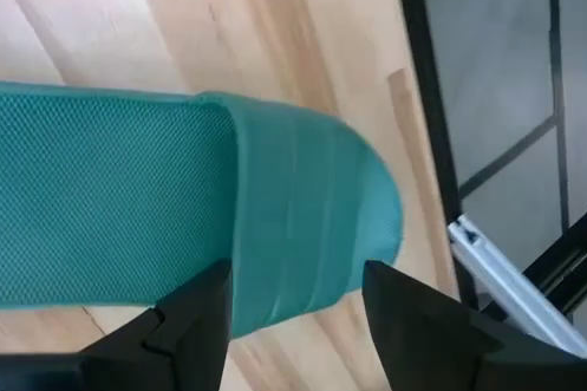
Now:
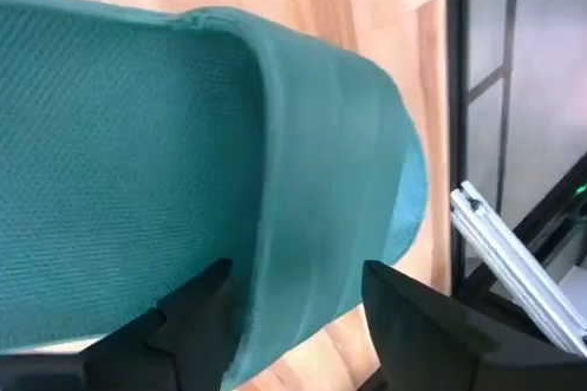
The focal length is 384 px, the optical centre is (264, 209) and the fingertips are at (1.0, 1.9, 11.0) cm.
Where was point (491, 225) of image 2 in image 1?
[489, 254]
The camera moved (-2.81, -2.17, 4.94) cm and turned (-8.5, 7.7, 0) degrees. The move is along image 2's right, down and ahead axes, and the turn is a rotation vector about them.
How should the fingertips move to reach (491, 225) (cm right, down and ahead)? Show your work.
Match in image 1: (489, 254)
Lens distortion: small
With the camera's turn undone = (489, 254) rotated by (8.5, -7.7, 0) degrees = (423, 196)
Shift in x = 423 - 491 = -68 px
Pixels from centre = 423 - 264 = 159 px
Depth = (focal length * move right - pixels from centre * move ahead) / shift = (384 * (-2.81) - 159 * 4.94) / (-68) = (-1079.04 - 785.46) / (-68) = -1864.5 / (-68) = 27.4 cm
Right of the camera ≈ 16.4 cm
Down from the camera ≈ 1.2 cm
From the fingertips = (right, down, depth) - fingertips = (16.4, 1.2, 27.4) - (1.0, 1.9, 11.0) = (15.4, -0.7, 16.4) cm
If I closed now, would that point be between the fingertips? no
